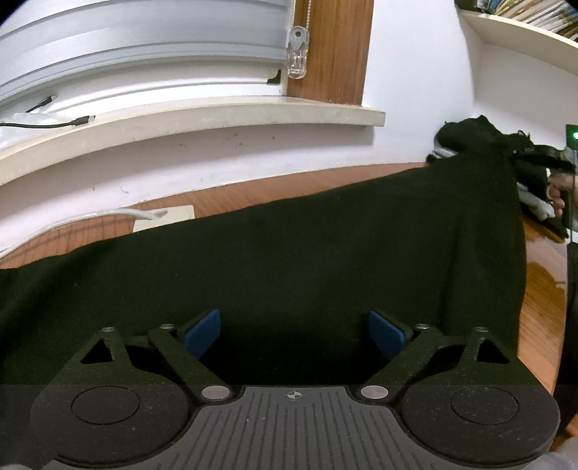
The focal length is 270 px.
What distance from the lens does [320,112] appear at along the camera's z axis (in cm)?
32.8

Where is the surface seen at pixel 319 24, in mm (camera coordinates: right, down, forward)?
(36, -328, 300)

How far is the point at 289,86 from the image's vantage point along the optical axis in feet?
1.308

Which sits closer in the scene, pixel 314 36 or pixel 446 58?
pixel 314 36

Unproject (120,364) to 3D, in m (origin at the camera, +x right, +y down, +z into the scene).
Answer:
(-0.051, 0.034, 0.062)

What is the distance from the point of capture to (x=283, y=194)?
1.101 ft

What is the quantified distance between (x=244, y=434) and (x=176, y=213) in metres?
0.265

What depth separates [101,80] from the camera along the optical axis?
0.772ft

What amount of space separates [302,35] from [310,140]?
0.559 feet

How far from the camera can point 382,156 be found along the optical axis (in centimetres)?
50.4

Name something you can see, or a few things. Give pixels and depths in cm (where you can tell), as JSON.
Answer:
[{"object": "large black garment", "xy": [289, 260]}, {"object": "wooden table", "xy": [542, 300]}, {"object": "windowsill", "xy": [181, 123], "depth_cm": 23.4}]

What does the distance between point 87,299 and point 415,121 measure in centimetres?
63.3

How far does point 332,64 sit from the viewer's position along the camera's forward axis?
326 millimetres

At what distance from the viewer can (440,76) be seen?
19.21 inches

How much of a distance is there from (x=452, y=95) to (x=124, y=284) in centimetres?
79.7

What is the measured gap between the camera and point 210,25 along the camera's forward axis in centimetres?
26.7

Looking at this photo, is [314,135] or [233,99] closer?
[233,99]

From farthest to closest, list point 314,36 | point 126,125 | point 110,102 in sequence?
point 314,36 > point 110,102 > point 126,125
